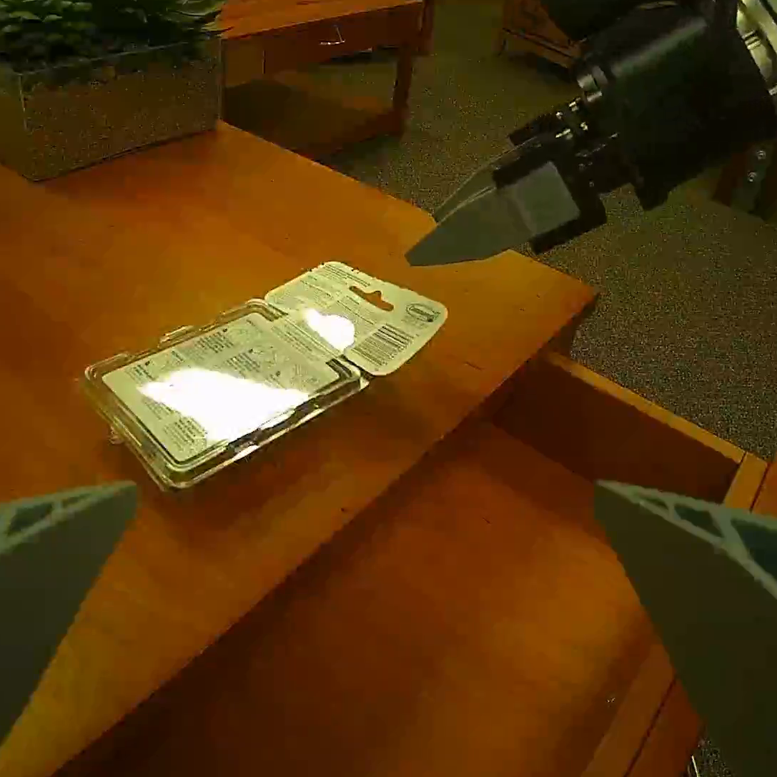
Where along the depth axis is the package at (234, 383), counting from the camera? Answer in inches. 12.8 inches
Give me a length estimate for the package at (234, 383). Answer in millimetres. 175 millimetres
